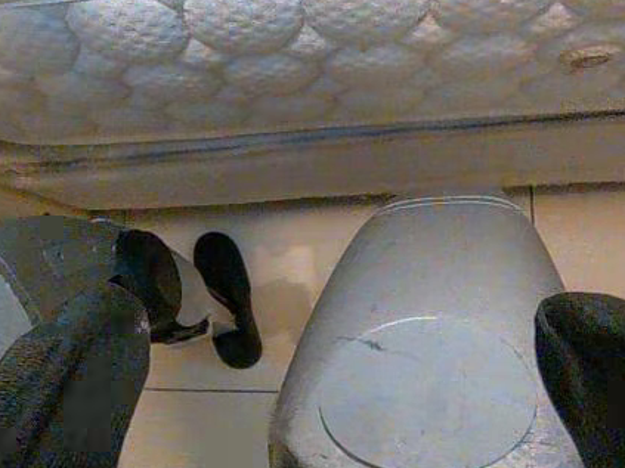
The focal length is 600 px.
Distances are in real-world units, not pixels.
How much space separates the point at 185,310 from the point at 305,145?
17.9cm

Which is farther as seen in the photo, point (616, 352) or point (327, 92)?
point (327, 92)

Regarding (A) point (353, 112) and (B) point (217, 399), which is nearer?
(A) point (353, 112)

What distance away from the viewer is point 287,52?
38.0cm

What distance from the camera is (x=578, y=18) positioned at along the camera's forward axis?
0.36m

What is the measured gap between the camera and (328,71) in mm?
404

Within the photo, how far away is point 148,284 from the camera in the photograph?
16.50 inches

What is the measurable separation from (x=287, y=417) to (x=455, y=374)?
0.137ft

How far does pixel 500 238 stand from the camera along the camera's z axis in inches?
8.51

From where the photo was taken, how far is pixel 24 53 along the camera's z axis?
37.1 cm

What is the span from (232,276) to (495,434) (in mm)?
595

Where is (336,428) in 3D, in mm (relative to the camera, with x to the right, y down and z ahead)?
(5, 44, 133)

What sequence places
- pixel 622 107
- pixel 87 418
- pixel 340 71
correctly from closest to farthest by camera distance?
pixel 87 418, pixel 340 71, pixel 622 107

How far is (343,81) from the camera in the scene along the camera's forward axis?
1.381ft

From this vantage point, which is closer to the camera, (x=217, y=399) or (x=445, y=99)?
(x=445, y=99)

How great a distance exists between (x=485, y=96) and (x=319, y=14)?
6.32 inches

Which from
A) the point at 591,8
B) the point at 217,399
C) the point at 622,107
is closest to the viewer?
the point at 591,8

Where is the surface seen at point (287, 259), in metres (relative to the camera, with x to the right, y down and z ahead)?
(-0.032, 0.030, 0.714)

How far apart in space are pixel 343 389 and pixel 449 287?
0.164 feet

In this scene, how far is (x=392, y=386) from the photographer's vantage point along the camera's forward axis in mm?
141

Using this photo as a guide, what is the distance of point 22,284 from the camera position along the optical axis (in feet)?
0.90

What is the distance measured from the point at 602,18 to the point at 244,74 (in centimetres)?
22.1

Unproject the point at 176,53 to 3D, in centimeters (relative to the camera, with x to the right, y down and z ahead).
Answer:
(-8.6, -11.3, 37.5)
